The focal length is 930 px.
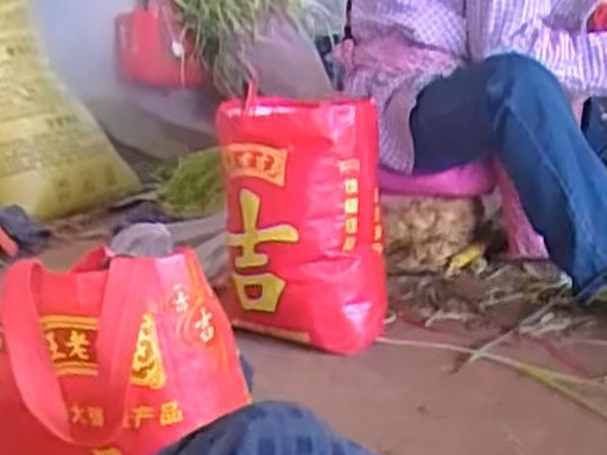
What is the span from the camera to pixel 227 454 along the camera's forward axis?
421 millimetres

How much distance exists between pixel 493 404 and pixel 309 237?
1.296ft

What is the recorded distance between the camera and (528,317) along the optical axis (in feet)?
4.710

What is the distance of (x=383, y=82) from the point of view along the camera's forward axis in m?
1.603

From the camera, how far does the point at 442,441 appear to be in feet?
3.772

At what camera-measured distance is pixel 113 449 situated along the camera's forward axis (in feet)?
2.315

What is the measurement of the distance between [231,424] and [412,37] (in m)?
1.164

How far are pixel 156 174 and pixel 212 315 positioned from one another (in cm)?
201.7

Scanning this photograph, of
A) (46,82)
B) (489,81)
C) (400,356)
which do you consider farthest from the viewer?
(46,82)

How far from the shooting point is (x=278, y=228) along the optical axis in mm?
1427

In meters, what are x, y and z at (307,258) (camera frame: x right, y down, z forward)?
(0.006, 0.048, 1.440)

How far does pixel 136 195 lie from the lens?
2531 mm

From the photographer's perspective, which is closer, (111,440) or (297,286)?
(111,440)

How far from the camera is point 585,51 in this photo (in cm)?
162.1

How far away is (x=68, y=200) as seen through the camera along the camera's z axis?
8.174 ft

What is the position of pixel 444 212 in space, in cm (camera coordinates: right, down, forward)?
(25.5, -2.8, 165.6)

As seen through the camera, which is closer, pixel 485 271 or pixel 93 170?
pixel 485 271

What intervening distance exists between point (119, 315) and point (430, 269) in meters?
1.150

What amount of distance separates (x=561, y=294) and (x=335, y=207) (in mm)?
409

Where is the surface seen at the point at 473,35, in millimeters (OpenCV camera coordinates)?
(276, -313, 1491)

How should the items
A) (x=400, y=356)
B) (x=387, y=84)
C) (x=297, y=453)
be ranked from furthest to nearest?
(x=387, y=84)
(x=400, y=356)
(x=297, y=453)

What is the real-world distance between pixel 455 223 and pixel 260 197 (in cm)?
42.9
